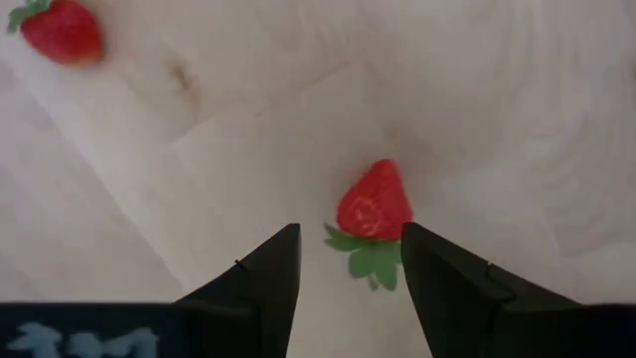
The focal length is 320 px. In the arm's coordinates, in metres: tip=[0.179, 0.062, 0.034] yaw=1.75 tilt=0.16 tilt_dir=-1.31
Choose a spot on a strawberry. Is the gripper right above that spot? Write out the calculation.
Strawberry: at (375, 202)
Spot straight below the gripper: (355, 205)
Offset right in the image ≈ 0.008 m
Offset up in the image ≈ 0.002 m
Image right, in the arm's axes = (cos(yaw), sin(yaw)) = (cos(1.75), sin(1.75)) = (-0.178, 0.984)
Image up, in the arm's axes = (-sin(yaw), cos(yaw)) = (-0.984, -0.178)
Move = offset right × image right + offset up × image up = 0.008 × (-0.178, 0.984) + 0.002 × (-0.984, -0.178) = (-0.003, 0.008) m
Goal = tip + move = (0.179, 0.062) + (-0.003, 0.008) = (0.176, 0.070) m
Distance to move = √((-0.003)² + 0.008²) = 0.009 m
Lined up (within 0.02 m)? 0.009 < 0.02, so yes
